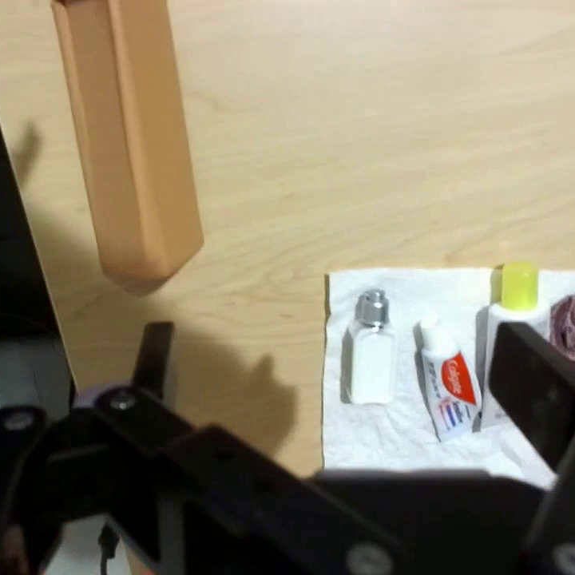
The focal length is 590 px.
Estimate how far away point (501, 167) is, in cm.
37.5
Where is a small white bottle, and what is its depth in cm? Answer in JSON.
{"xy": [373, 363], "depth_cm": 41.8}
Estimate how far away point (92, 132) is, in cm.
34.0
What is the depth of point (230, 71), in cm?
35.5
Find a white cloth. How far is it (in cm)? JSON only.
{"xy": [385, 442], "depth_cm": 44.1}
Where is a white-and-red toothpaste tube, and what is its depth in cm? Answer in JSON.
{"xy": [450, 384], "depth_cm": 40.8}
